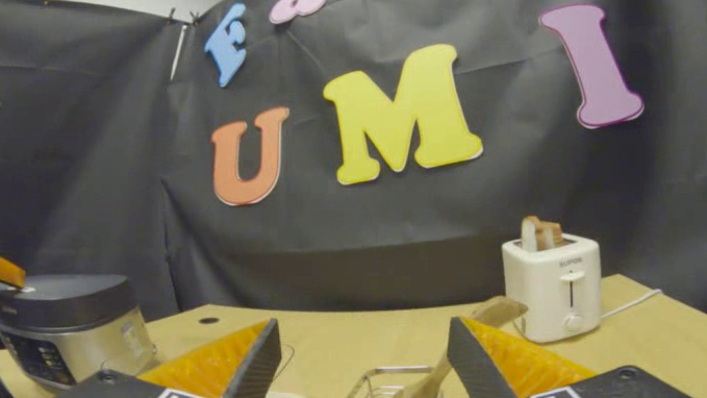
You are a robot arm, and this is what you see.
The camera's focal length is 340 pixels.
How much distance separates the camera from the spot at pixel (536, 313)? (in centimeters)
42 centimeters, roughly.
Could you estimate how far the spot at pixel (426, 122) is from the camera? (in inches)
Approximately 28 inches.
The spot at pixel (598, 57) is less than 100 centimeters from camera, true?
Yes.
